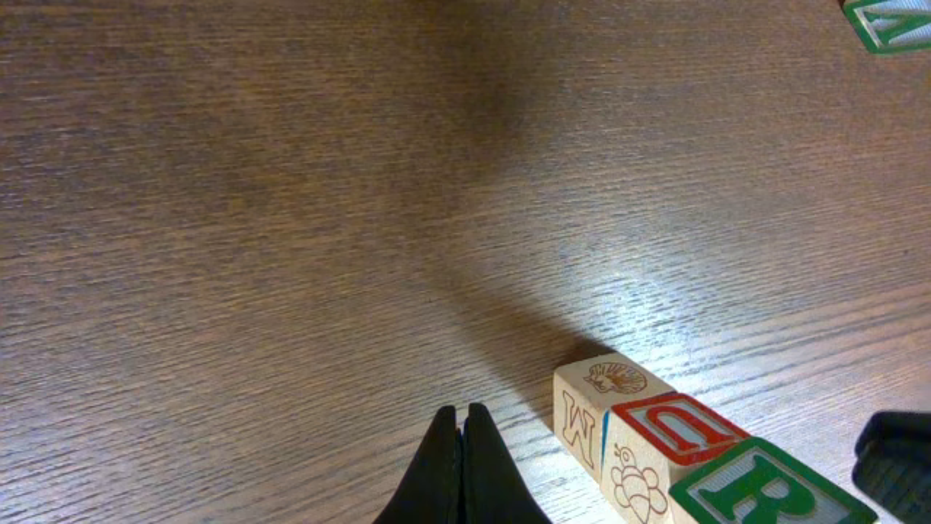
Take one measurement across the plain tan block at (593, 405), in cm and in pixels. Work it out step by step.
True size ≈ 3.9 cm
Edge pixels: (563, 444), (630, 360)
Size in pixels = √((630 − 563)² + (444 − 360)²) = 107 px
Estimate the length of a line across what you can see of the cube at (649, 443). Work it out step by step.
True size ≈ 2.7 cm
Edge pixels: (611, 409), (684, 475)
Size in pixels = √((684 − 611)² + (475 − 409)²) = 98 px
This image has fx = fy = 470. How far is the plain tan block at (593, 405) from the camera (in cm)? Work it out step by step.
Depth = focal length × true size ÷ size in pixels = 470 × 3.9 ÷ 107 = 17.1 cm
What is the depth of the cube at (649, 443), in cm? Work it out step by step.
Depth = focal length × true size ÷ size in pixels = 470 × 2.7 ÷ 98 = 12.9 cm
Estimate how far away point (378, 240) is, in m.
0.139
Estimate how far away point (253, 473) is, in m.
0.143
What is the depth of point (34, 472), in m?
0.123
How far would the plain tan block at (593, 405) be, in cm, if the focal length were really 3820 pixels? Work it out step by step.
Depth = focal length × true size ÷ size in pixels = 3820 × 3.9 ÷ 107 = 139.2 cm
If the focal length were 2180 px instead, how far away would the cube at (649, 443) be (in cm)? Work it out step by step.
Depth = focal length × true size ÷ size in pixels = 2180 × 2.7 ÷ 98 = 60.1 cm
